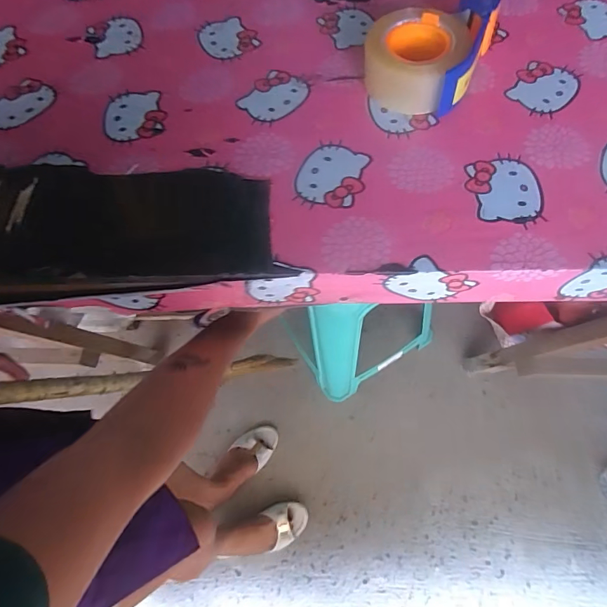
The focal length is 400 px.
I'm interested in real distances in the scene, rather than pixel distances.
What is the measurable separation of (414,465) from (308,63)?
1022 millimetres

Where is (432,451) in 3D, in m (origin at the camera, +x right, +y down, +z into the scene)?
(0.359, 0.401, 1.130)

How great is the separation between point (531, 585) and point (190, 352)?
109.1 cm

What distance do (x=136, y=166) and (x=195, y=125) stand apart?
8.4 centimetres

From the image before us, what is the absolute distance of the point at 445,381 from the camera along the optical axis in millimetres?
1198

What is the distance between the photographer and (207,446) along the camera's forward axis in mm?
1216

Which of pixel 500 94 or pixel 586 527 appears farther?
pixel 586 527

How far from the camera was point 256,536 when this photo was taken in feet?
3.53

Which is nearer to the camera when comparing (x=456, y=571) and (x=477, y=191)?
(x=477, y=191)

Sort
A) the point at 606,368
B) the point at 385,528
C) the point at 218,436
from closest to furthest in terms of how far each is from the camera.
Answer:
the point at 606,368 < the point at 385,528 < the point at 218,436

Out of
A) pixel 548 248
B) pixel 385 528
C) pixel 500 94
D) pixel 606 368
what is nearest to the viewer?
pixel 548 248

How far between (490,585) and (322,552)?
421 mm

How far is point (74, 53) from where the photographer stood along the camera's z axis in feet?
1.79

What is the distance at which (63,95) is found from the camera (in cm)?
51.7

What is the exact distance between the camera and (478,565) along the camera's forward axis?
1.05m

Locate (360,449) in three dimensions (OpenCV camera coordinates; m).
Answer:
(0.167, 0.405, 1.170)

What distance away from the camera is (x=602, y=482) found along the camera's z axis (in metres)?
1.07

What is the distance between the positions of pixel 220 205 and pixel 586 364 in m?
1.00

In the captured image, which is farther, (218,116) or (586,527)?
(586,527)

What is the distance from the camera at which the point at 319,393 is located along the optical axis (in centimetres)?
124.0

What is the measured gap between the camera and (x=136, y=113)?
492 mm

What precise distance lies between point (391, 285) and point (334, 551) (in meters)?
0.95

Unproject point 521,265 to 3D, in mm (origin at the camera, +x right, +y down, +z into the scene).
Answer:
(208, -38, 369)
